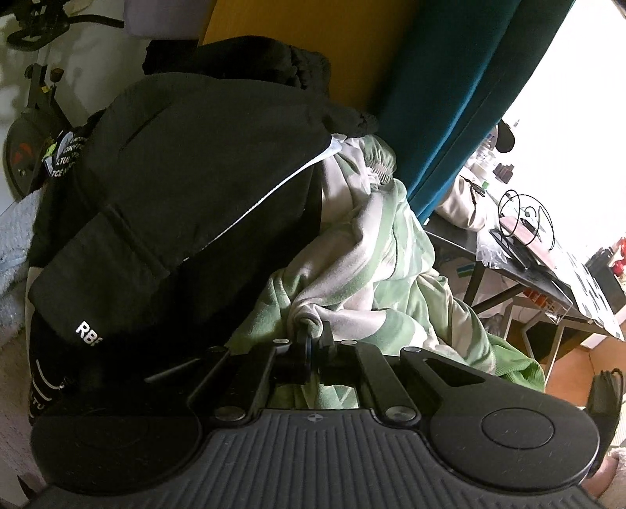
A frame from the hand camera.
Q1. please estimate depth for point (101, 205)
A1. 141 mm.

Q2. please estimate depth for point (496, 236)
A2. 705 mm.

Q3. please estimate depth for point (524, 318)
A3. 1836 mm.

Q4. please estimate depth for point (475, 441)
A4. 45 mm.

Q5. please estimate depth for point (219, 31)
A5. 315 mm.

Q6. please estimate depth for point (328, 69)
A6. 311 mm.

